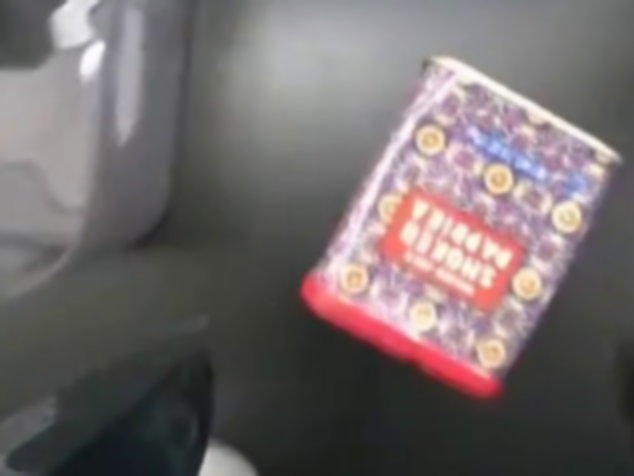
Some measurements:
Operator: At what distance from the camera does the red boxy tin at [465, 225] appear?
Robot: ~7.2 inches
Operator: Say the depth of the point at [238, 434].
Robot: ~9.5 inches
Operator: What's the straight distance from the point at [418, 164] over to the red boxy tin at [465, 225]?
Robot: ~0.9 inches
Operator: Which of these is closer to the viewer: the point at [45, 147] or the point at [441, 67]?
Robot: The point at [441, 67]
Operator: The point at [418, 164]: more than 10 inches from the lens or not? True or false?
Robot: False
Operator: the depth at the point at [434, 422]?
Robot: ~9.2 inches
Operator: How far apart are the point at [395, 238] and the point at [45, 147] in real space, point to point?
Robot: ~5.5 inches
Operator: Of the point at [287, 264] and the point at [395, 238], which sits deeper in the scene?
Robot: The point at [287, 264]
